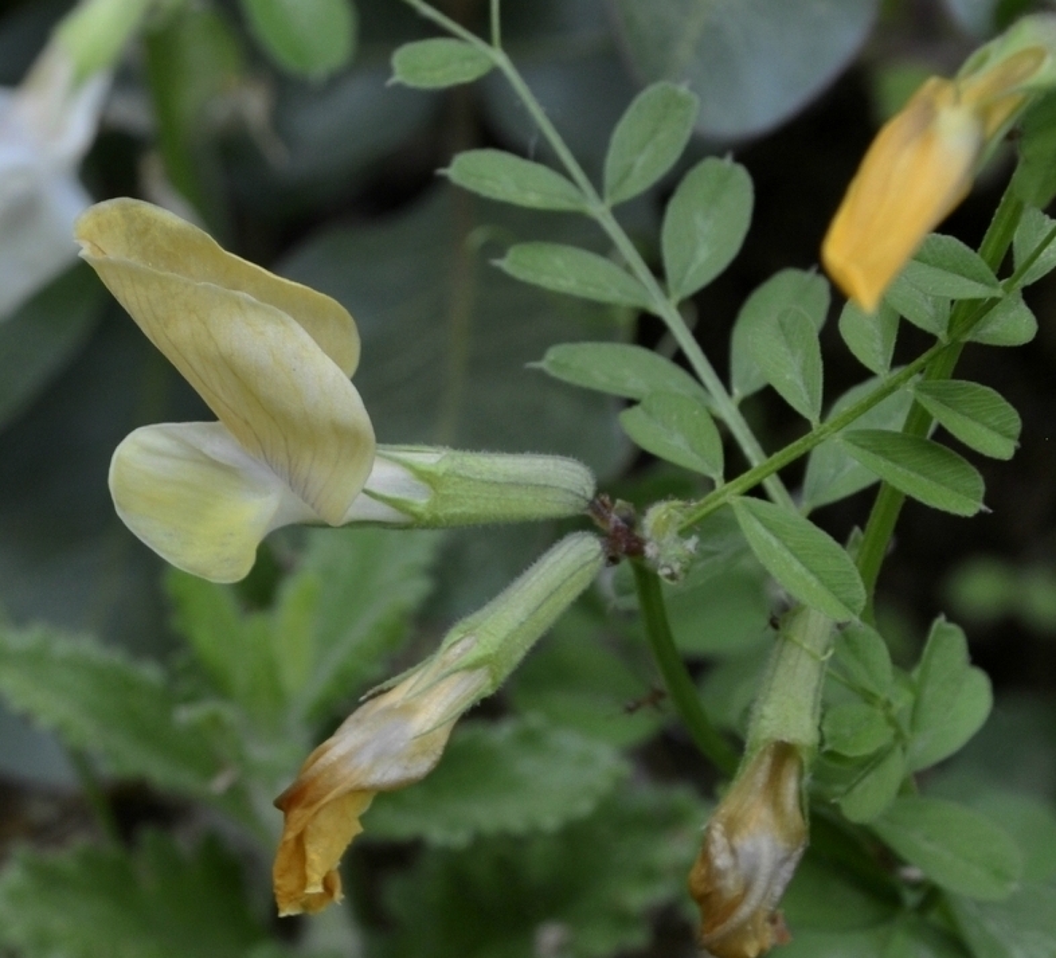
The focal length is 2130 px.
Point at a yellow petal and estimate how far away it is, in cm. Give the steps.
Location: (243, 366)
Opposite edges: (88, 212), (362, 484)
Size in pixels = sqrt((362 - 88)^2 + (484 - 212)^2) = 386 px
Actual size: about 2.0 cm
Depth = focal length * actual size / size in pixels = 2130 * 2.0 / 386 = 11.0 cm
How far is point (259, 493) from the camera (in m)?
0.118
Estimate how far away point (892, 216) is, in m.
0.093
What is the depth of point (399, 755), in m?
0.112
